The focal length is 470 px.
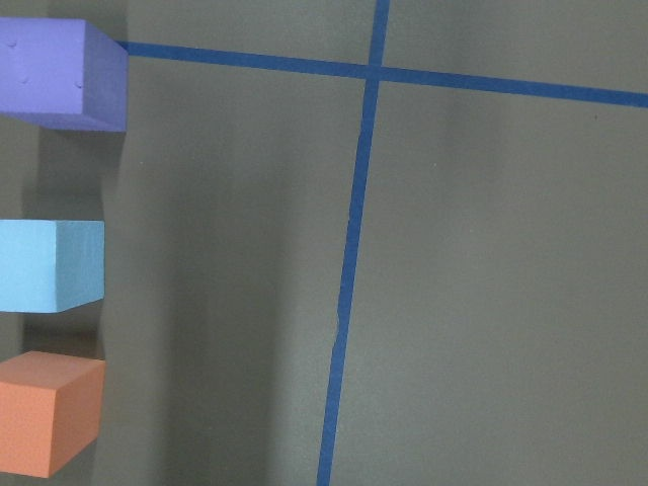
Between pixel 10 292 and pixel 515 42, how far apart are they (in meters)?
0.39

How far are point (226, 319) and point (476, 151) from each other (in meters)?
0.23

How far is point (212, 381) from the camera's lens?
359 millimetres

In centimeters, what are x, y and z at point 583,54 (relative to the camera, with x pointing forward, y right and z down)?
(33.9, 18.9, -13.7)

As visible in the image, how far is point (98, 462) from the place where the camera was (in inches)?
14.42

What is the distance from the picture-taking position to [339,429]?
0.36 m

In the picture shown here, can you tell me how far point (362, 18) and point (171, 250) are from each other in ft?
0.74

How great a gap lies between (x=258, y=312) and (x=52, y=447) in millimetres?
159

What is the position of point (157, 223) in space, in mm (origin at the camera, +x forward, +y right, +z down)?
(356, -127, -14)

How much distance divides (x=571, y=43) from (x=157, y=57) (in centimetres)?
30.6

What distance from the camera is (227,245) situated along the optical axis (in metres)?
0.35

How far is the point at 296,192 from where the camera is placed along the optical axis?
35.1 centimetres

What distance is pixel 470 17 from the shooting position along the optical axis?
0.34 m

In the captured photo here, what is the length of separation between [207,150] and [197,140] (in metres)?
0.01

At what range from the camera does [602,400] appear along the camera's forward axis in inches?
13.76

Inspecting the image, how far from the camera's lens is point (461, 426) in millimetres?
354

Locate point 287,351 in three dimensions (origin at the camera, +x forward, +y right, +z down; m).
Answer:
(0.356, -0.028, 0.084)

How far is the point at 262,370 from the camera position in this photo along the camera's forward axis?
35.8 centimetres
